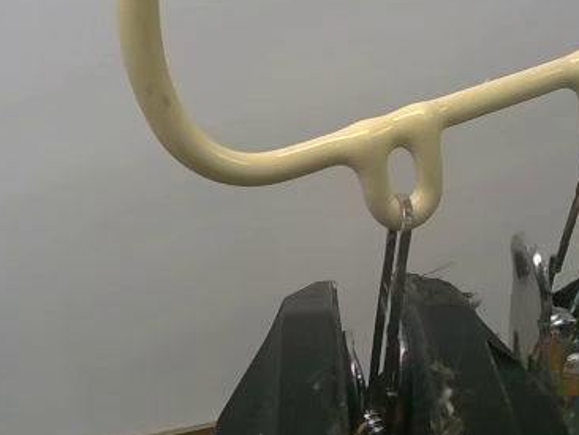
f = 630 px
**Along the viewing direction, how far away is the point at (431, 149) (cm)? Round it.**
That's 11cm.

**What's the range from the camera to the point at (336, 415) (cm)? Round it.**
Approximately 7cm.

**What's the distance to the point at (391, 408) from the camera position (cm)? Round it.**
Estimated at 9cm.

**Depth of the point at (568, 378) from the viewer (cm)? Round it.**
The camera is 11cm from the point at (568, 378).

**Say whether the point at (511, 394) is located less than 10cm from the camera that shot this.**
Yes.

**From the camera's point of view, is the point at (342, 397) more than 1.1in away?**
Yes.

